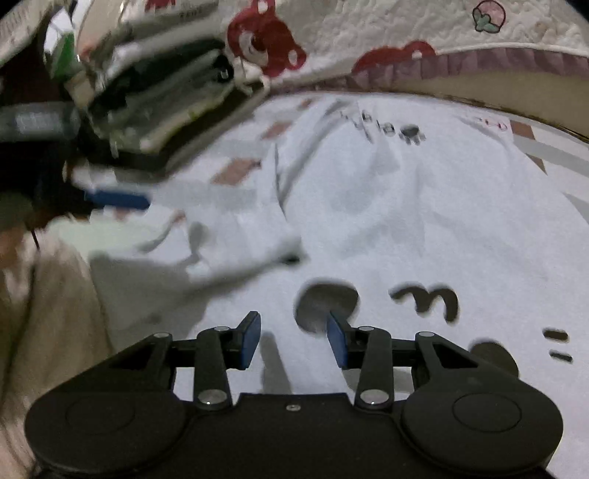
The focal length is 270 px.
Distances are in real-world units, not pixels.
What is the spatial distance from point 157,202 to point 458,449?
489 millimetres

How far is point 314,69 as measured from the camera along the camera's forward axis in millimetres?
531

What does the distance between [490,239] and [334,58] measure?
0.516 m

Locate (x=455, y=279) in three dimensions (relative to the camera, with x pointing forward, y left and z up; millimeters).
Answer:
(194, -133, -20)

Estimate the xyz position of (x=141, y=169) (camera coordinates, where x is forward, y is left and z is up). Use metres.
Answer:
(0.461, 0.302, 0.169)

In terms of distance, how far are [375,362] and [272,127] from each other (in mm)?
499

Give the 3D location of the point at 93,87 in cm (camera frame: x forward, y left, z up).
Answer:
(66.6, 74.8, 62.5)

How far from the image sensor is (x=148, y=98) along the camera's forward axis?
0.375 m

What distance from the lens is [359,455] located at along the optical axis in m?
0.038

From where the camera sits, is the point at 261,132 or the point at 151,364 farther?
the point at 261,132

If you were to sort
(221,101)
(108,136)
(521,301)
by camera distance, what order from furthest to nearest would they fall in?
(221,101), (108,136), (521,301)

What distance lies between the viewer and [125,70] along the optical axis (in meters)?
0.312

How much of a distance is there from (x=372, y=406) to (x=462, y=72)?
56.3 centimetres

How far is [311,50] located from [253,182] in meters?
0.397

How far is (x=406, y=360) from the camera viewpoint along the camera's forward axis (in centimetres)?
8.7

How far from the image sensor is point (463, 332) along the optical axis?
0.544 feet

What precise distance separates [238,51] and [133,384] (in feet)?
2.620

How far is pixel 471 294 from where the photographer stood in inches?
7.19

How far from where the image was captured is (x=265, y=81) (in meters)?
0.591

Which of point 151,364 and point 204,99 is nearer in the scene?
point 151,364

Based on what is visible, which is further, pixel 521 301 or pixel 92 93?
pixel 92 93

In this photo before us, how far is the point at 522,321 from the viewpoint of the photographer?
15.5 cm

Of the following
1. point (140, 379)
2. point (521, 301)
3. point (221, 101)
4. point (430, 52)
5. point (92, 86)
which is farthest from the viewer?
point (92, 86)
